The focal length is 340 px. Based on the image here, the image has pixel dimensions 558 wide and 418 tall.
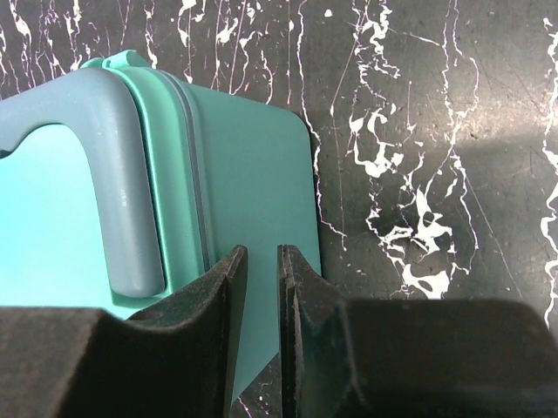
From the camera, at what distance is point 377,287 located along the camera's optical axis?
23.2cm

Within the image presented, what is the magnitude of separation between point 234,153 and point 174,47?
0.180m

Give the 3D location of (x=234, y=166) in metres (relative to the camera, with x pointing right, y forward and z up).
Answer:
(-0.020, 0.155, 0.020)

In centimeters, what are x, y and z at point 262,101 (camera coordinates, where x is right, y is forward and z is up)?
(-1.2, 25.1, 8.1)

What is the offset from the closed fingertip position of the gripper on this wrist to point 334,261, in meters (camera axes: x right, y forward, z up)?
(0.047, 0.094, -0.018)

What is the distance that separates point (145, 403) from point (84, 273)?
10.6 cm

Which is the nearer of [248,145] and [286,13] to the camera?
[248,145]

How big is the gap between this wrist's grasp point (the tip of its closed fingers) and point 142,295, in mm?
51

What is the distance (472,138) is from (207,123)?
14.8 cm

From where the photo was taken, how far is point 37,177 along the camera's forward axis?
0.139 m

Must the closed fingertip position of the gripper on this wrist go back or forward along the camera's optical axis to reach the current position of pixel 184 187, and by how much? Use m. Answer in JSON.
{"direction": "back", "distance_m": 0.021}

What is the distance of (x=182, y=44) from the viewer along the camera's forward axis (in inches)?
10.95

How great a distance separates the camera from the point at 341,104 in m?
0.224

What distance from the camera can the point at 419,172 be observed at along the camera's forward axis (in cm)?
20.8

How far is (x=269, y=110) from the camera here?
0.195 meters

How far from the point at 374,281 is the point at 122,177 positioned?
0.176 meters

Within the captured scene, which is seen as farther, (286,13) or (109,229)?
(286,13)

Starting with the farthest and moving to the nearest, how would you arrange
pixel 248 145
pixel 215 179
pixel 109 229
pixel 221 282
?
pixel 248 145
pixel 215 179
pixel 109 229
pixel 221 282

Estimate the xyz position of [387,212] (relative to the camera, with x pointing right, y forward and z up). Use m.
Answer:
(0.069, 0.221, 0.000)

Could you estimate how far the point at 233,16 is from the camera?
0.828 ft

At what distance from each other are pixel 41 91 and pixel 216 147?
69 mm

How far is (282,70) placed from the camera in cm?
24.0

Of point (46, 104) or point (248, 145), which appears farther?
point (248, 145)

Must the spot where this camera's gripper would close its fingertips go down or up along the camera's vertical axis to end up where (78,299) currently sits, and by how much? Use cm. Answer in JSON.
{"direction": "down", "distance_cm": 1.9}

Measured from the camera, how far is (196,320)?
6.3 cm

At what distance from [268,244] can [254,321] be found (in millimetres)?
38

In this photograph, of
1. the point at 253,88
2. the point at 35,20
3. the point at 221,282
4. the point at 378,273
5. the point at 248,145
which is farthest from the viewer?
the point at 35,20
